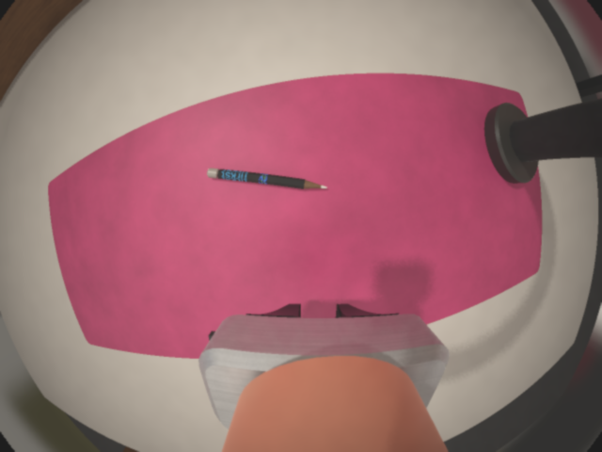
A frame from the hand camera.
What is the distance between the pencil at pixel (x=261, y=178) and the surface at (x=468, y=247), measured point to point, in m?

0.203 metres

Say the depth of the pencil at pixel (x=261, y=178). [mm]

166 millimetres

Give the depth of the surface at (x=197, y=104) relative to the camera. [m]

0.166 metres

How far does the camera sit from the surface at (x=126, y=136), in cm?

16.8 centimetres

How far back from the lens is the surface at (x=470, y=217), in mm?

177 millimetres

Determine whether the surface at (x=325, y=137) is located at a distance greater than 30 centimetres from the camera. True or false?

false

